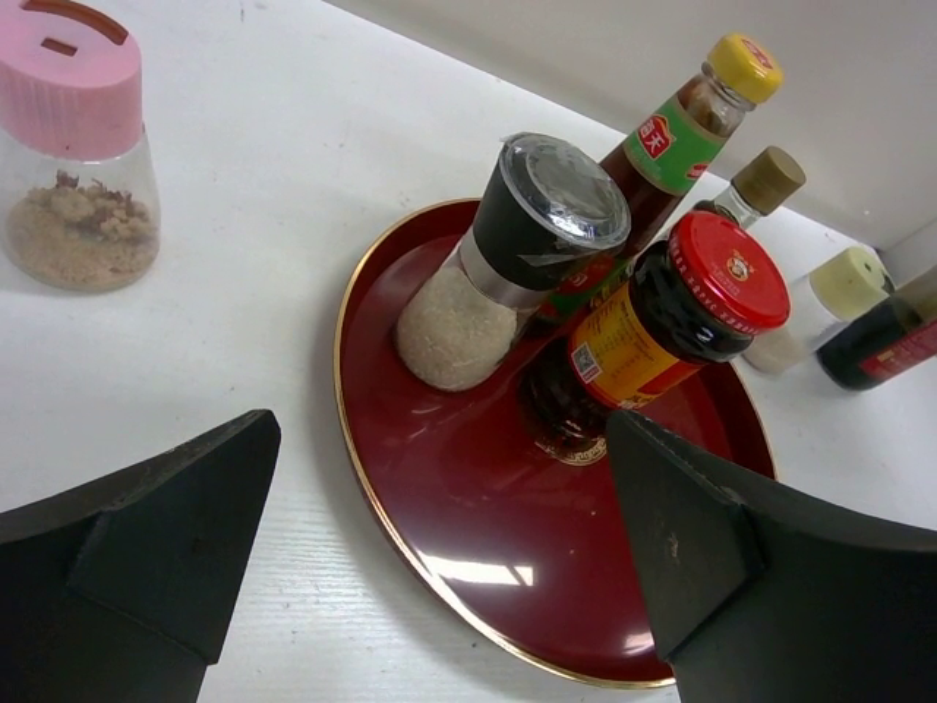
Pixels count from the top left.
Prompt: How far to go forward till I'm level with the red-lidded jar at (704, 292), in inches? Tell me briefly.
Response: Approximately 4 in.

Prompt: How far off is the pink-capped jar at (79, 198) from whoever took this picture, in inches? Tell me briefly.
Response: 9 in from the camera.

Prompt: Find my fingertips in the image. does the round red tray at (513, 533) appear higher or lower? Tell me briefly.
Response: In the image, the round red tray at (513, 533) appears lower than the fingertips.

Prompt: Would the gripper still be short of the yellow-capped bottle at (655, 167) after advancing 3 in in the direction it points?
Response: yes

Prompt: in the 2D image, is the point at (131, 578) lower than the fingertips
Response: Yes.

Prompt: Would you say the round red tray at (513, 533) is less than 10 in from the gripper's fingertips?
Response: yes

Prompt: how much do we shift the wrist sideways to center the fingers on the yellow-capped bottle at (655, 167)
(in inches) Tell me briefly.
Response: Something like 4 in to the right.

